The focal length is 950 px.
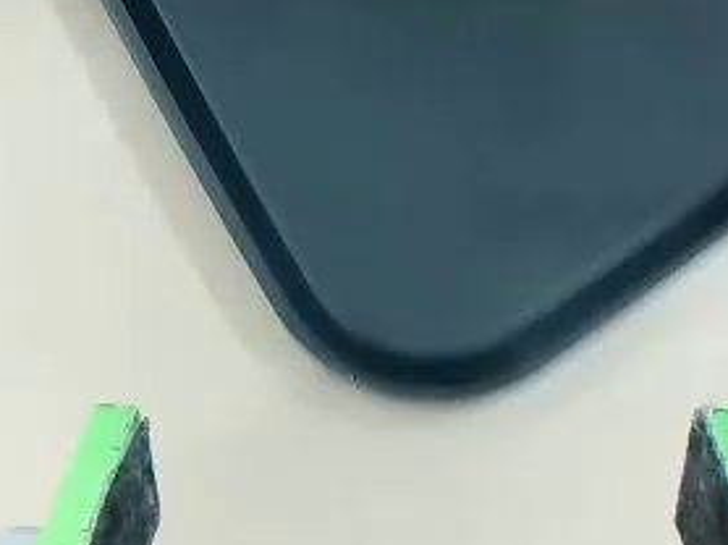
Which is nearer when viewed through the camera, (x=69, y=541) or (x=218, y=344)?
(x=69, y=541)

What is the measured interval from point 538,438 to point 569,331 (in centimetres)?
3.9

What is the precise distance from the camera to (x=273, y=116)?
0.277 m

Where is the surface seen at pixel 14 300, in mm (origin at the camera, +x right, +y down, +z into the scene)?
(-102, 10, 263)

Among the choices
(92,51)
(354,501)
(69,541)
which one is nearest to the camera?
(69,541)

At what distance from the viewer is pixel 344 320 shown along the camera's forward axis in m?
0.284

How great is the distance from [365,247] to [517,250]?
50mm

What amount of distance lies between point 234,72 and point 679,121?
0.500ft

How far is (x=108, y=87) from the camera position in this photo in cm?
26.8

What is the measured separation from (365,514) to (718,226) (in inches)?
5.96

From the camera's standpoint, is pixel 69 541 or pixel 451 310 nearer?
pixel 69 541

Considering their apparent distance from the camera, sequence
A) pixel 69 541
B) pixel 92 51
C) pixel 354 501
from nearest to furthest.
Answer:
pixel 69 541 < pixel 92 51 < pixel 354 501

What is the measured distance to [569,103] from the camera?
0.984 ft

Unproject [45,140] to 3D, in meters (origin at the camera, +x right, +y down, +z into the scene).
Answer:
(-0.093, -0.037, 0.264)

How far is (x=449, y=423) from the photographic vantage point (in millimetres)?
297

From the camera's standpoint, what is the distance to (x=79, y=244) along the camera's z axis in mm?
267

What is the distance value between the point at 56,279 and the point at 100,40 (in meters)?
0.071

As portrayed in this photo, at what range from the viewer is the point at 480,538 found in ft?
0.988

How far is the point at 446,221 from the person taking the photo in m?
0.291

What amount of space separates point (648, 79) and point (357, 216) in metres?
0.112

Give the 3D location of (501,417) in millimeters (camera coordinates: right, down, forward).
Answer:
(44, 47, 301)

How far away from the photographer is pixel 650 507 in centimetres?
31.7
